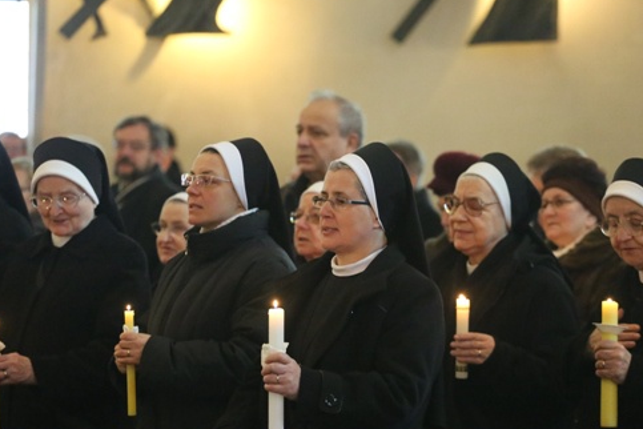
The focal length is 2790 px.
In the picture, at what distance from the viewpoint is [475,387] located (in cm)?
1043

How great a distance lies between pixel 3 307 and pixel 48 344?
0.49 metres

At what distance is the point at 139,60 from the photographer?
71.4 ft

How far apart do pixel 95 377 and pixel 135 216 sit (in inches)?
267

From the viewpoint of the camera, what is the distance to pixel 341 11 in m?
20.9

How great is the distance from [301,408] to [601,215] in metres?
4.50

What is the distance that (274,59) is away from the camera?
21174mm

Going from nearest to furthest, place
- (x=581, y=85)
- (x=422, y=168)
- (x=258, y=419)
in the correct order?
(x=258, y=419) < (x=422, y=168) < (x=581, y=85)

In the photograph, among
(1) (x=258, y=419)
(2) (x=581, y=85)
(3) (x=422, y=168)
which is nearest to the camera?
(1) (x=258, y=419)

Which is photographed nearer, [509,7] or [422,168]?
[422,168]

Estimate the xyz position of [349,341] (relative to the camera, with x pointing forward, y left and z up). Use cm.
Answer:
(860, -9, -39)

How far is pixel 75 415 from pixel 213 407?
141 cm

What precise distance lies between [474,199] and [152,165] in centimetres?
741

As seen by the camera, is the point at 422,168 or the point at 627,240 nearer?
the point at 627,240

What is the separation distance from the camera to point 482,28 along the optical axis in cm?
1971

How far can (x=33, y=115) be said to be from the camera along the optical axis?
73.9 ft

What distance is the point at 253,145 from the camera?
402 inches

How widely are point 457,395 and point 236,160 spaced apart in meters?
1.35

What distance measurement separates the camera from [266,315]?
9.56 metres

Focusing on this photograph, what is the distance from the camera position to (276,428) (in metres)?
7.82

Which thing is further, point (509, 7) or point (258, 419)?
point (509, 7)

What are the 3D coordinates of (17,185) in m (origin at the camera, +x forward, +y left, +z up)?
(12.60, 1.37, 0.13)

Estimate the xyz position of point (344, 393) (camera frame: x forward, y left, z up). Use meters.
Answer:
(8.22, -0.07, -0.53)
